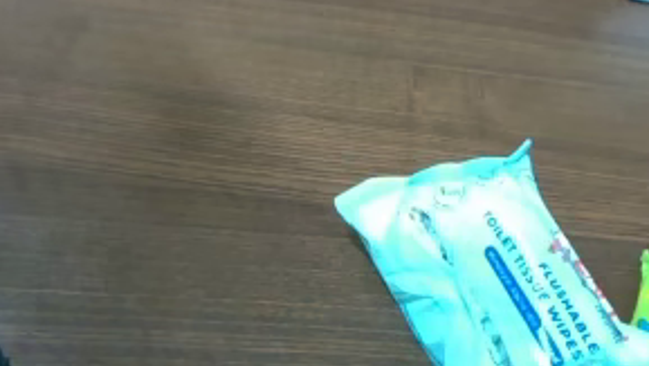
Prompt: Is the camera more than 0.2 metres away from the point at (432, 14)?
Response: Yep.

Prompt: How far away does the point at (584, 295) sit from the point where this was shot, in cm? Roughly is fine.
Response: 23

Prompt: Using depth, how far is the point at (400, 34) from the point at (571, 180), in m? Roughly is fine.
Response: 0.12

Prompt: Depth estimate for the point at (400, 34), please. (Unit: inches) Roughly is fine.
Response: 16

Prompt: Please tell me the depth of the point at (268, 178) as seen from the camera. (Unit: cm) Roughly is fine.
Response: 31

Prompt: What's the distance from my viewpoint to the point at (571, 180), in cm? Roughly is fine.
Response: 34

